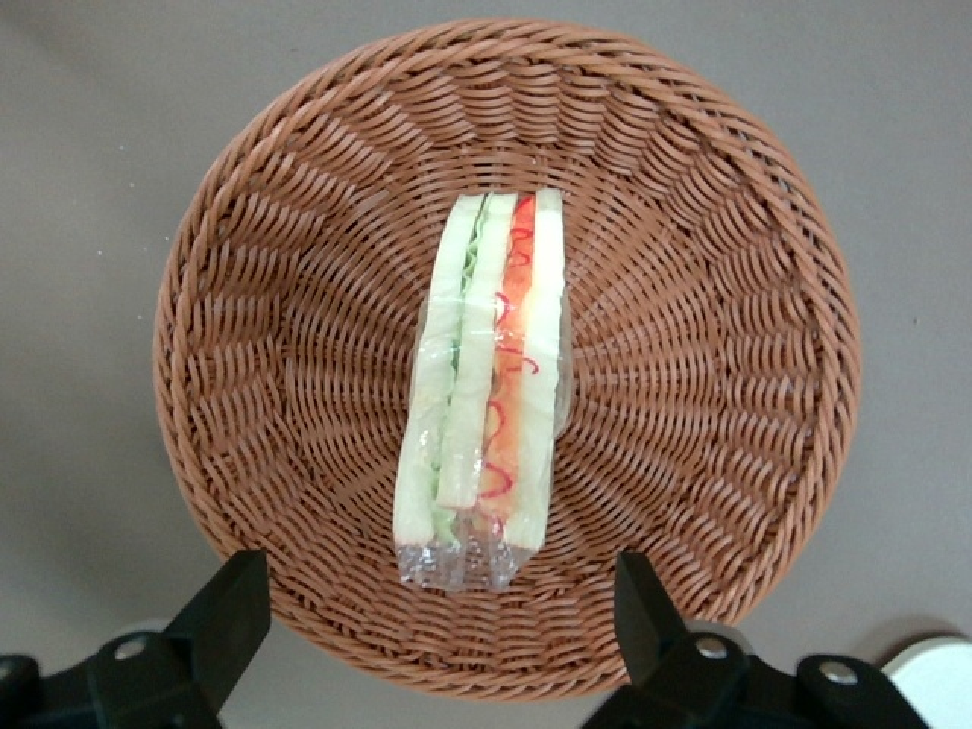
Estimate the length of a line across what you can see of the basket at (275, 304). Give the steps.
Actual size ≈ 29.1 cm
Opposite edges: (199, 524), (810, 191)
Size in the image = √((810 - 199)² + (524 - 191)²) = 696 px
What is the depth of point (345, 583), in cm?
29.0
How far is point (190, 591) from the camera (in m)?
0.336
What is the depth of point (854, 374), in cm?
23.2
